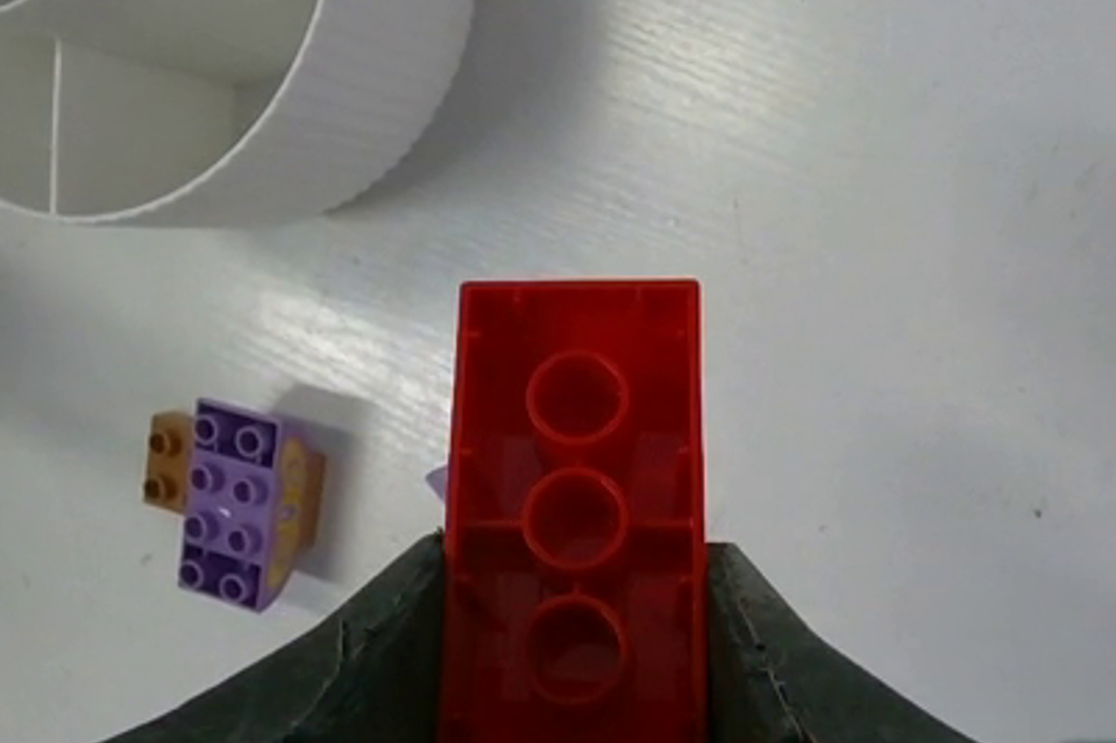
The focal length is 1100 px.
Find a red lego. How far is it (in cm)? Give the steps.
Position in the image: (574, 655)
Edges: (449, 534), (702, 534)
Apparent size = 702 - 449 = 253 px
Actual size ≈ 3.1 cm
Distance = focal length * actual size / apparent size = 1100 * 3.1 / 253 = 13.5 cm
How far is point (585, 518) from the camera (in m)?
0.14
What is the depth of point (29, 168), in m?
0.29
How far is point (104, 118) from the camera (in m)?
0.27
